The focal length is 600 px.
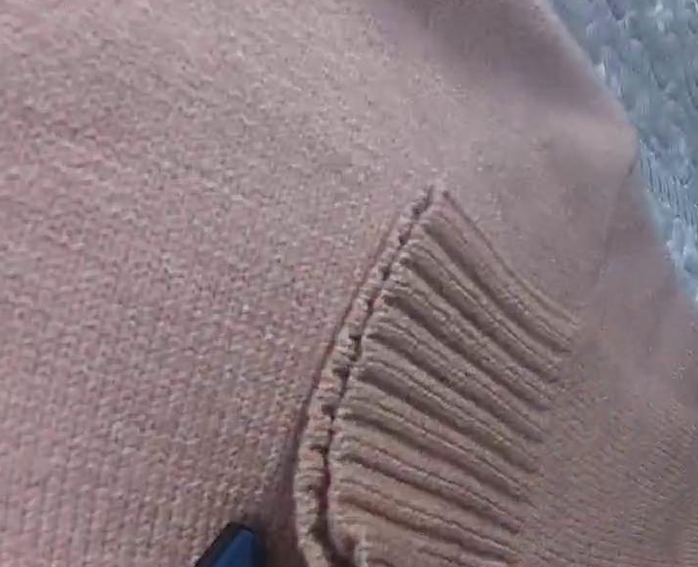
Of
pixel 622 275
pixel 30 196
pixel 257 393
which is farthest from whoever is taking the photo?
pixel 622 275

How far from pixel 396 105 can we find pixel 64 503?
103mm

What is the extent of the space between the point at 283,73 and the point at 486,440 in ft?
0.318

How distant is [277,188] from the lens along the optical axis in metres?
0.112

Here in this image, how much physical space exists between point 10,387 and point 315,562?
0.063 metres

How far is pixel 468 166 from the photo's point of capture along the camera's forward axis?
0.473 feet

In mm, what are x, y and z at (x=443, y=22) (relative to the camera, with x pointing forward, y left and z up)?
(139, -20, 66)

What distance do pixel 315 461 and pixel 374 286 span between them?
0.123 feet

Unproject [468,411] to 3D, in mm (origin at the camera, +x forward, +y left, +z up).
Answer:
(137, -28, -30)

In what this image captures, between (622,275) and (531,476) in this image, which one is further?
(622,275)

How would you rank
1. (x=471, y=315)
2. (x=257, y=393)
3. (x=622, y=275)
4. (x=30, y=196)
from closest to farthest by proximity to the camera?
(x=30, y=196) → (x=257, y=393) → (x=471, y=315) → (x=622, y=275)

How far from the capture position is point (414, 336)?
12.9 cm

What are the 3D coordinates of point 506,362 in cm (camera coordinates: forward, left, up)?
(14.7, -4.0, -2.0)

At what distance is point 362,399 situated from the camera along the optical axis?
11.8 cm

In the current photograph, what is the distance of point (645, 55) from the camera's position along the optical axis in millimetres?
236

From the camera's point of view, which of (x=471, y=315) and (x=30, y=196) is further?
(x=471, y=315)

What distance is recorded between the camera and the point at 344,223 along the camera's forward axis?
12.1 centimetres

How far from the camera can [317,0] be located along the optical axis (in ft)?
0.387

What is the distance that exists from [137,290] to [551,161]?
0.122 meters

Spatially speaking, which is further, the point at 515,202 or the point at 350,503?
the point at 515,202

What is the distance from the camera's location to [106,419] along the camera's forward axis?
90 mm

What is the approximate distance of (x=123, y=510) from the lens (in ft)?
0.294

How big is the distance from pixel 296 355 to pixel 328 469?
0.074ft
